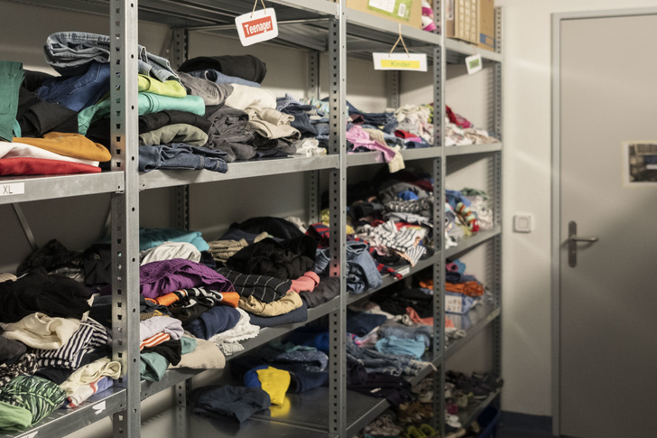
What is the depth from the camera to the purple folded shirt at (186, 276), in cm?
209.4
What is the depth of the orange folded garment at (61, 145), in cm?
154.3
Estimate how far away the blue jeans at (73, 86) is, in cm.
171.9
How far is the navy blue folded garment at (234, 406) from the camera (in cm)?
285.2
